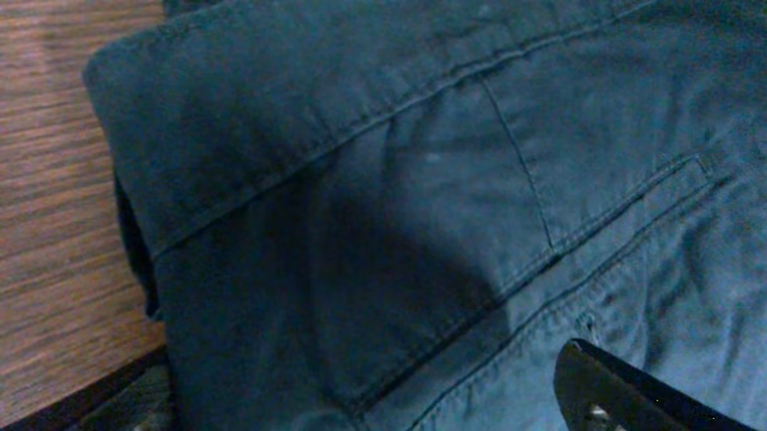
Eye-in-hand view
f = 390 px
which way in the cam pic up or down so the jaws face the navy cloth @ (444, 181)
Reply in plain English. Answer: Up, as the camera sees it.
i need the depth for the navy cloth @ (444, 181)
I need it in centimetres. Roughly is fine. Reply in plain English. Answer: About 11 centimeters.
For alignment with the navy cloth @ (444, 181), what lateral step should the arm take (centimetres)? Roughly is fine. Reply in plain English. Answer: Approximately 2 centimeters to the right.
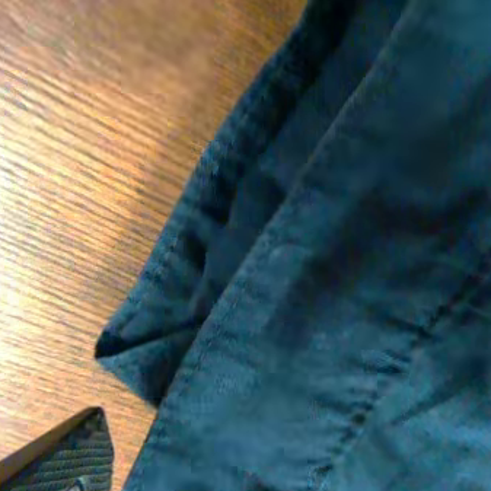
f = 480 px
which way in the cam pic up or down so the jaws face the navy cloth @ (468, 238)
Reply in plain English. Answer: Up, as the camera sees it.
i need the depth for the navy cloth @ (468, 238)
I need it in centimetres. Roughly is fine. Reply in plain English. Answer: About 9 centimeters.
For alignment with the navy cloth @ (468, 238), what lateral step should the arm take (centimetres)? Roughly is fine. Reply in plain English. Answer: Approximately 3 centimeters to the right.
